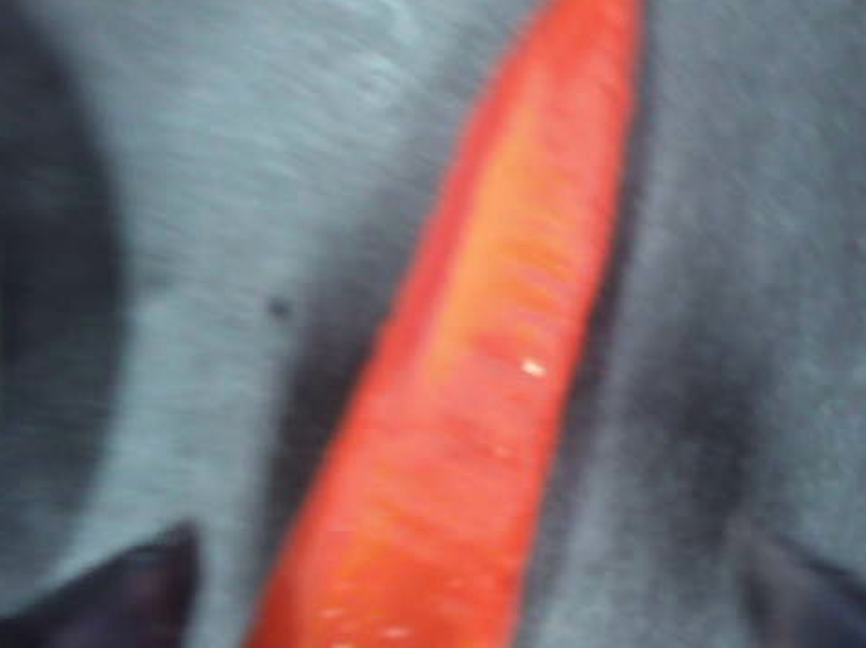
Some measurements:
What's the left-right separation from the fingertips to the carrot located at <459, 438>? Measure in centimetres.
0.2cm left
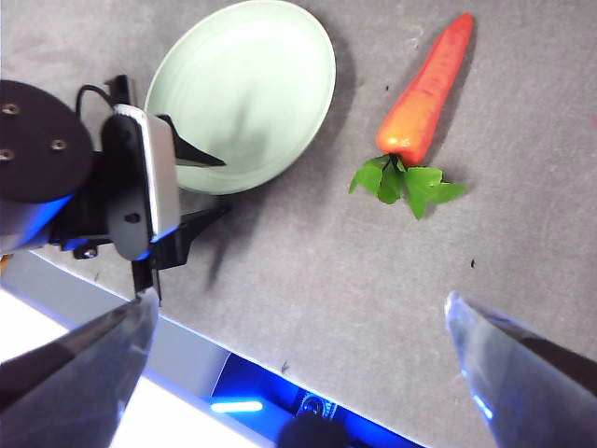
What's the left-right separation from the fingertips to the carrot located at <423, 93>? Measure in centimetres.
9.0cm right
